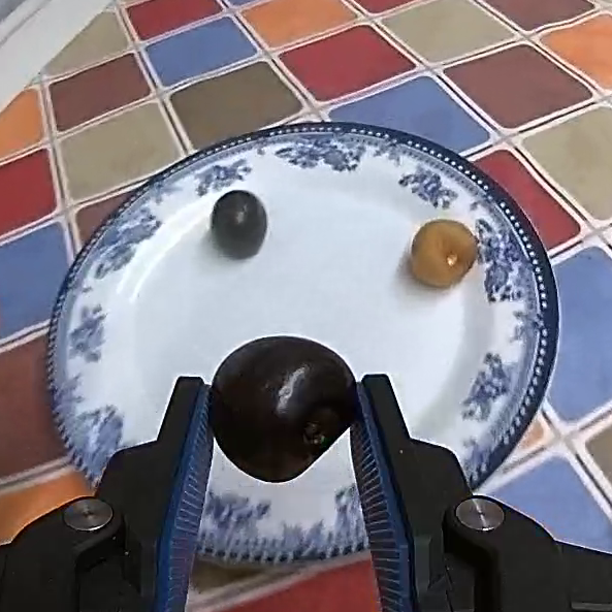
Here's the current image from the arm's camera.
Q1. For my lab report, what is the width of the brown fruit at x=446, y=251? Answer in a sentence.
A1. I'd put it at 2.7 centimeters.

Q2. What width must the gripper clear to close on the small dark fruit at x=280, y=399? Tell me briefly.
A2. 2.7 centimeters

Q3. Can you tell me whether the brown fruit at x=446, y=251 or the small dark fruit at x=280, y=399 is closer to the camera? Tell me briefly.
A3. The small dark fruit, I think.

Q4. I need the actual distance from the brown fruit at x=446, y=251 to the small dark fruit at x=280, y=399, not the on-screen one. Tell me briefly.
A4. ~16.1 centimeters

